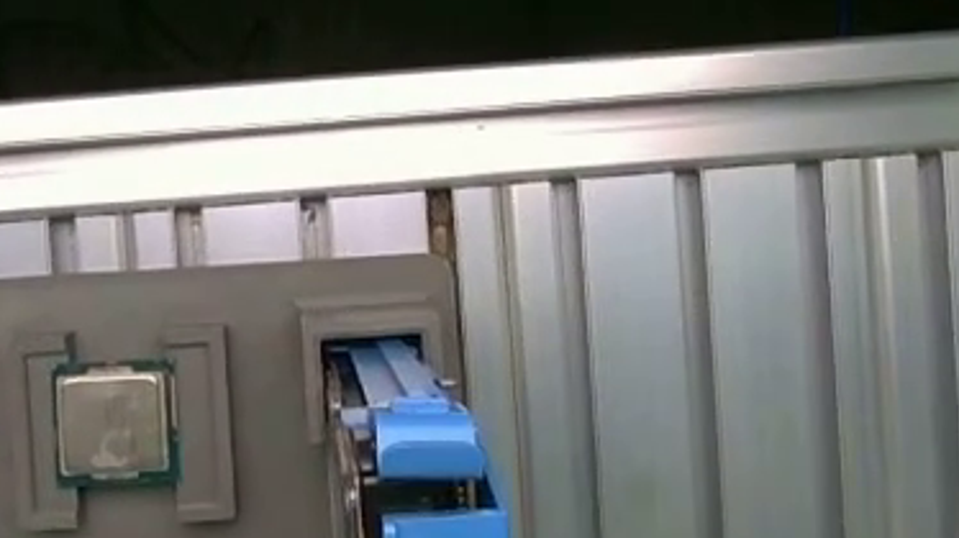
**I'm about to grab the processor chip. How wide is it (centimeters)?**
3.4 centimetres

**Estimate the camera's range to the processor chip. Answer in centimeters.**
30.1 centimetres

